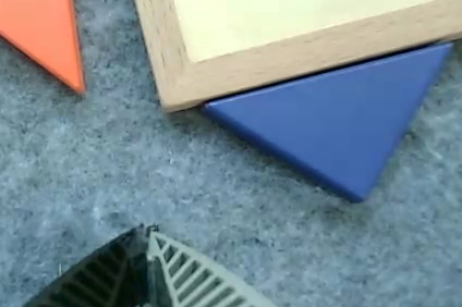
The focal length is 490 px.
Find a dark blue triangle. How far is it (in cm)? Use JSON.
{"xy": [329, 120], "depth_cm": 12.4}
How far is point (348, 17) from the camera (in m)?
0.132
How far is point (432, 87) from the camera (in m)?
0.132
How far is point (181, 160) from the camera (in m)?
0.133
